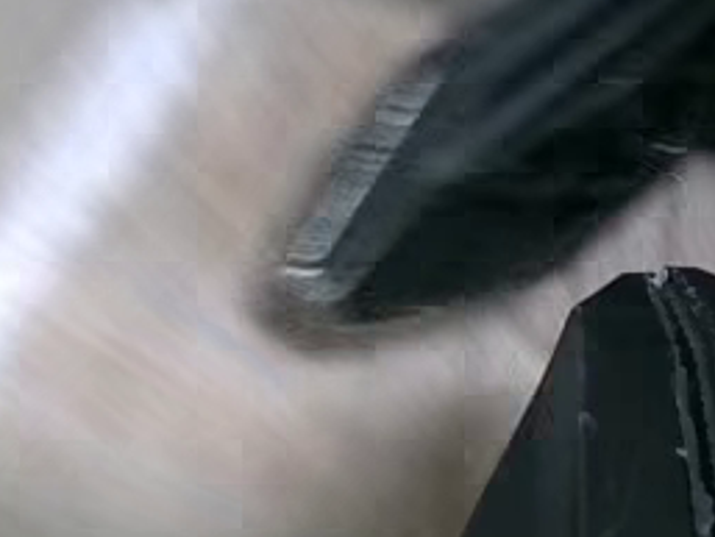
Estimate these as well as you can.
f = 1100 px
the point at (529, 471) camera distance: 7 centimetres
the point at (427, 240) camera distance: 12 centimetres
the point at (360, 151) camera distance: 12 centimetres
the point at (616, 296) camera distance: 8 centimetres
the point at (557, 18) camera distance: 13 centimetres
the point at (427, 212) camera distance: 12 centimetres
